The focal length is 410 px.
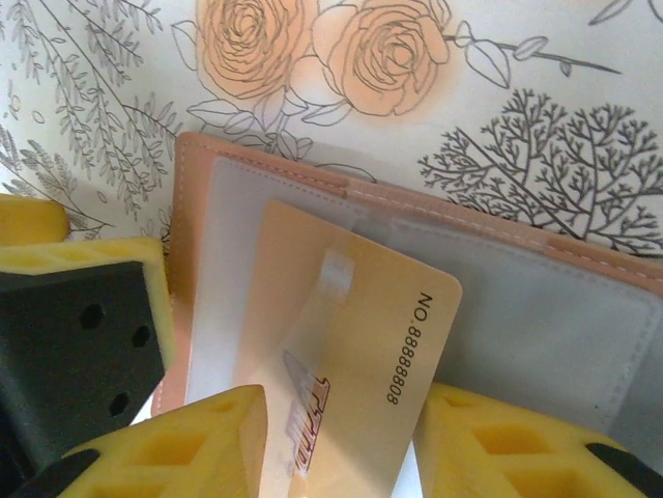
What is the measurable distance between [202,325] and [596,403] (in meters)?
0.108

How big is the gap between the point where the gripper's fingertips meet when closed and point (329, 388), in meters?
0.006

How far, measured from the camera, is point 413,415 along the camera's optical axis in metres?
0.085

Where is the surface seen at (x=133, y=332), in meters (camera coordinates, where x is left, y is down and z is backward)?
(0.051, 0.021, -0.101)

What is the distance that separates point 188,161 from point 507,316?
0.323 feet

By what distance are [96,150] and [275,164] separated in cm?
8.0

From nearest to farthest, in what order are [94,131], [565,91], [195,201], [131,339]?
[565,91], [131,339], [195,201], [94,131]

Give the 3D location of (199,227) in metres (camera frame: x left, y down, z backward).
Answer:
(0.041, -0.006, -0.123)

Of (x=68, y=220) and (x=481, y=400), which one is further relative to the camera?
(x=68, y=220)

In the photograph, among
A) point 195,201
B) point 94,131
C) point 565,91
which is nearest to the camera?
point 565,91

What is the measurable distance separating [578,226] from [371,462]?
6.8 cm

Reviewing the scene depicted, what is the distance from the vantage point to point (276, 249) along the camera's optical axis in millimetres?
107

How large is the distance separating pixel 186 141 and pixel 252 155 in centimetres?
2.5

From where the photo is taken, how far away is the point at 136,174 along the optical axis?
137mm

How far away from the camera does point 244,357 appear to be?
0.393ft

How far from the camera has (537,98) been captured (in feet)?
0.260

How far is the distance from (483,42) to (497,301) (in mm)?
54

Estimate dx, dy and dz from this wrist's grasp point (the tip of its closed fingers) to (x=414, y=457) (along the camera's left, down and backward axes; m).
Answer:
(-0.018, 0.015, -0.005)

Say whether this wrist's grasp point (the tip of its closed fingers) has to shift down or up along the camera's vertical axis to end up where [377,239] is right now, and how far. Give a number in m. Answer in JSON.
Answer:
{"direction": "up", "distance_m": 0.038}

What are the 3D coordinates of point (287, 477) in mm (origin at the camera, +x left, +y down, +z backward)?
(13, 63, -111)

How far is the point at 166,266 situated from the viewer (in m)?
0.136

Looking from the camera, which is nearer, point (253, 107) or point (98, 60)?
point (253, 107)

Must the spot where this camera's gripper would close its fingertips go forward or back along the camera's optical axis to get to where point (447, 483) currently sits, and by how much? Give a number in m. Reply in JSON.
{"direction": "back", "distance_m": 0.024}

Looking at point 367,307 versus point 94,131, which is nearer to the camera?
point 367,307

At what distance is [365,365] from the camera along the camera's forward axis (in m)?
0.092

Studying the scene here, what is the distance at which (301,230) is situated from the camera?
0.333 feet

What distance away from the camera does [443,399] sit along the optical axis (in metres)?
0.079
